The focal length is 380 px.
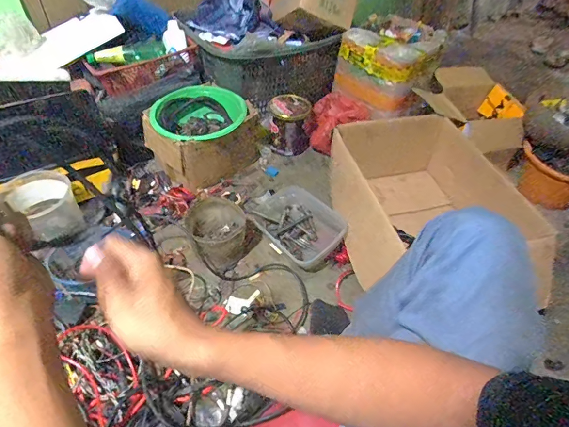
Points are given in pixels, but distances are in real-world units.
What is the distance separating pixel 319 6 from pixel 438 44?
1.302ft

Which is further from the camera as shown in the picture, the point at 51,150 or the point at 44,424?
the point at 51,150

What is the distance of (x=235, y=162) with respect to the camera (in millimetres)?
1182

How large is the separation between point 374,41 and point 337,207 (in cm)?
54.1

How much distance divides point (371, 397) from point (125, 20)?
3.618ft

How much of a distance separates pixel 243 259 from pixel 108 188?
1.392ft

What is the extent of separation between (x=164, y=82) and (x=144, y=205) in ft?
1.267

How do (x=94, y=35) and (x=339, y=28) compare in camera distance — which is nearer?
(x=94, y=35)

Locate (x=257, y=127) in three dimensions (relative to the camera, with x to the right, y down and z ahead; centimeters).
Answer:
(-9.0, -28.0, 123.4)

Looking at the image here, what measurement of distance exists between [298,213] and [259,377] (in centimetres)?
77.3

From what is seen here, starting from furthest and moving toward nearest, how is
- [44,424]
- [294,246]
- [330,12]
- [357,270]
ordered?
[330,12] > [294,246] > [357,270] > [44,424]

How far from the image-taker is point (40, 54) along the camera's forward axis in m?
0.997

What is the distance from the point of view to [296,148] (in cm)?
125.2

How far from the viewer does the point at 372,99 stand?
126.7 cm

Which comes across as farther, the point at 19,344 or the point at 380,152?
the point at 380,152

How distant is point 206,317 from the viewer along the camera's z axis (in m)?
0.872

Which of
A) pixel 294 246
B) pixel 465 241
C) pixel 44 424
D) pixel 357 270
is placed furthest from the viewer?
pixel 294 246

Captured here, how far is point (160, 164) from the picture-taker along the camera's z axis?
1123mm

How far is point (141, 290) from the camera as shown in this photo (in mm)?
310

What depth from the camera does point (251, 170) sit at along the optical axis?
1.204m

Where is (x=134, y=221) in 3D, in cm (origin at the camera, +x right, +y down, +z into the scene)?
(-41.7, 2.1, 104.7)

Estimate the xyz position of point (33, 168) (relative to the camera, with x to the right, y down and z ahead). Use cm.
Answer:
(-61.4, -11.1, 92.1)

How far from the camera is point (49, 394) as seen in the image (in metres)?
0.263
